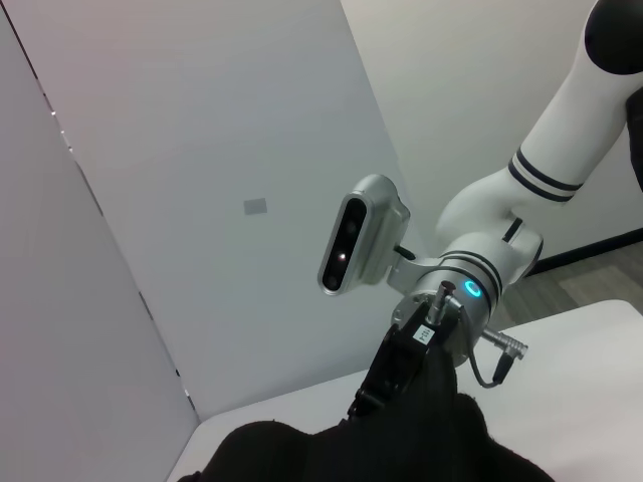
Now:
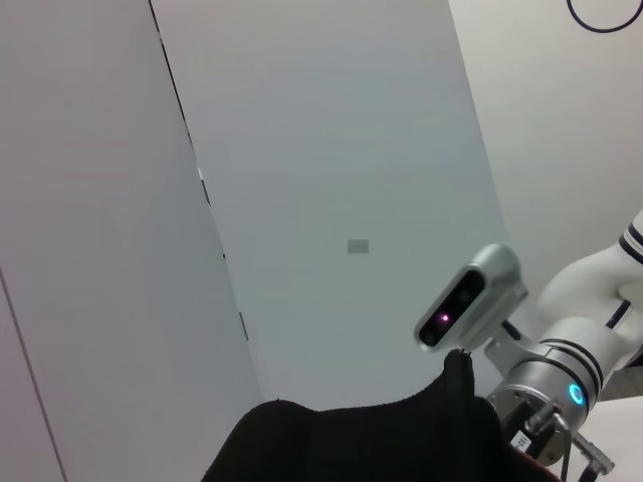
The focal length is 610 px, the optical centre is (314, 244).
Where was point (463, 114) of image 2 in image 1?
[347, 60]
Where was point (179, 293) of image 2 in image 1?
[66, 288]
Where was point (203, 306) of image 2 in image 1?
[97, 296]
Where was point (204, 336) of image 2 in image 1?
[103, 329]
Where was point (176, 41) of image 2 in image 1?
[20, 4]
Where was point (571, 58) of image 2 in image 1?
out of view
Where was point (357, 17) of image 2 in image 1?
out of view
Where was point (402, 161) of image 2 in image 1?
[291, 115]
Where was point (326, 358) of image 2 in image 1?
[239, 329]
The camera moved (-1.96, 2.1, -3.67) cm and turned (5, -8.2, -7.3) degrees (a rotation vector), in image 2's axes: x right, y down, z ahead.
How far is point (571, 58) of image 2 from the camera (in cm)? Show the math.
In image 1: out of view, so can't triangulate
Depth ≈ 224.4 cm
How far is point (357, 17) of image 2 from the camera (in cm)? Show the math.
In image 1: out of view, so can't triangulate
Depth ≈ 83.2 cm
